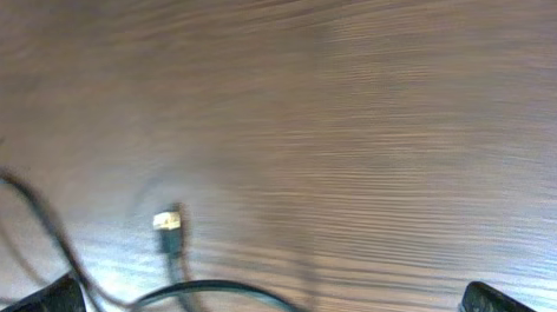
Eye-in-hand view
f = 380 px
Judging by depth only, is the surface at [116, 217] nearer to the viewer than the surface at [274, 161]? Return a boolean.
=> false
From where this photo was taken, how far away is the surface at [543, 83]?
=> 18.6 cm
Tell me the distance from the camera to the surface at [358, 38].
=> 21.3 cm
